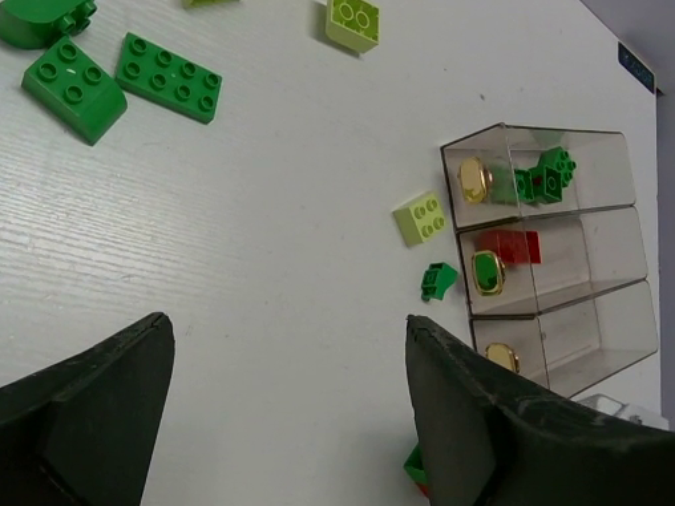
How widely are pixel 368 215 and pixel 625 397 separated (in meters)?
0.436

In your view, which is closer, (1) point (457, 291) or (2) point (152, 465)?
(2) point (152, 465)

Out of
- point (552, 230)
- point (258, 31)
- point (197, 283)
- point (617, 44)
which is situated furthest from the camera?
point (617, 44)

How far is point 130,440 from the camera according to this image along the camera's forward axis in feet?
0.363

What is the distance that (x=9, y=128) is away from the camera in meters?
0.268

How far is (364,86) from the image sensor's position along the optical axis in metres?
0.432

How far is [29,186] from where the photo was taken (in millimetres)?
271

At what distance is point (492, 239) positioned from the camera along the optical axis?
44.8cm

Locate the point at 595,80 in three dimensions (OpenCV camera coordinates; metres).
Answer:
(0.328, -0.219, 0.685)

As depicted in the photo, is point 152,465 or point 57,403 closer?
point 57,403

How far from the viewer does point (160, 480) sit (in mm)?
293

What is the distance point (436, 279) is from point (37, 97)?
0.311 metres

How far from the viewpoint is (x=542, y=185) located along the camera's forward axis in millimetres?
533

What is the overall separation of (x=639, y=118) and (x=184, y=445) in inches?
29.32

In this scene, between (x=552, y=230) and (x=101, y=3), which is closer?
(x=101, y=3)

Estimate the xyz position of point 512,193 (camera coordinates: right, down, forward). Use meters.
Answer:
(0.140, -0.048, 0.428)

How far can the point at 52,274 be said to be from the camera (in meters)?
0.272

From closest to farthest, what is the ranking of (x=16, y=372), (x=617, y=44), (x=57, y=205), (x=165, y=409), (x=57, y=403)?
1. (x=57, y=403)
2. (x=16, y=372)
3. (x=57, y=205)
4. (x=165, y=409)
5. (x=617, y=44)

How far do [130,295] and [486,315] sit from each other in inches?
11.79

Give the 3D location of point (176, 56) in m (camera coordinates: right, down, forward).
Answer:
(-0.101, -0.122, 0.321)

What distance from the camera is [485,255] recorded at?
44.0 centimetres

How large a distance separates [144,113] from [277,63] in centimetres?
11.3

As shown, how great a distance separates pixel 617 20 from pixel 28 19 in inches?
28.45
